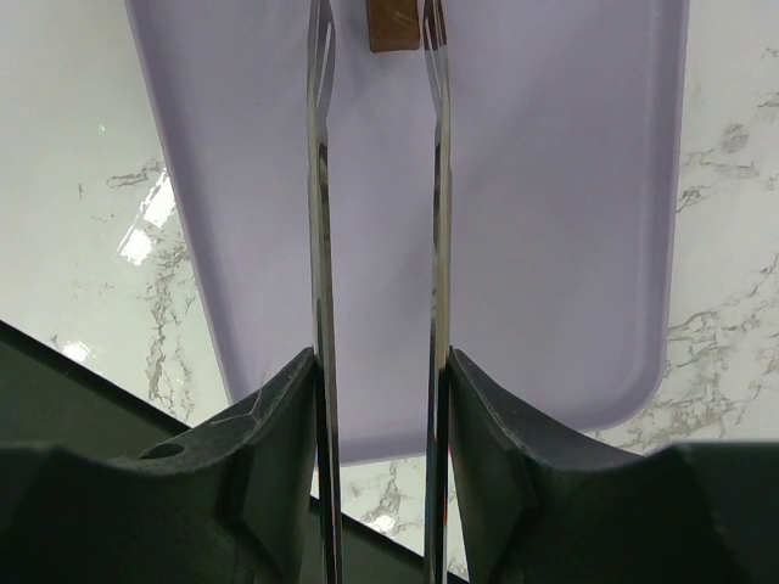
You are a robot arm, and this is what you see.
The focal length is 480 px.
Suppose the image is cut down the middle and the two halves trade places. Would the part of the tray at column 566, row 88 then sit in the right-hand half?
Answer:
no
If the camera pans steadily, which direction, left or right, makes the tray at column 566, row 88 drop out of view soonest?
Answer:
left
